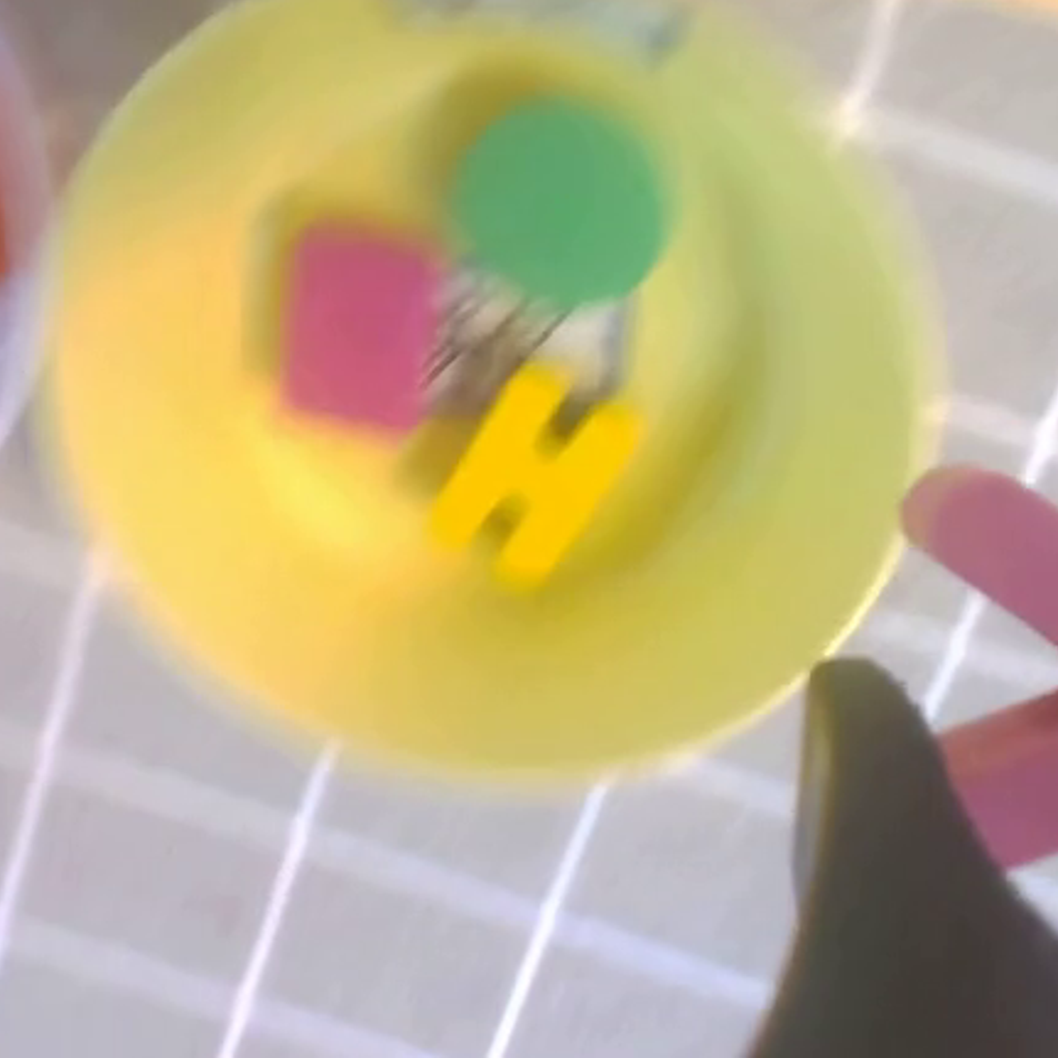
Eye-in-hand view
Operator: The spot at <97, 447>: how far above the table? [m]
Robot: 0.041 m.
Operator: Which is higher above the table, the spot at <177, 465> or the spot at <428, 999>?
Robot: The spot at <177, 465>.
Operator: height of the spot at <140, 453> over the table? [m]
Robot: 0.032 m.
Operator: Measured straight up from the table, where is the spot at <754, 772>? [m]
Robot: 0.000 m.
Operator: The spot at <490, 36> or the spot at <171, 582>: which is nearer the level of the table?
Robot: The spot at <490, 36>.
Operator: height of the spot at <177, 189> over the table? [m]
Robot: 0.026 m.
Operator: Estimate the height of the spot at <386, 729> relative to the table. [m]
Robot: 0.041 m.
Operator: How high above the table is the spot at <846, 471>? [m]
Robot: 0.031 m.
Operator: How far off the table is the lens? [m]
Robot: 0.243 m.
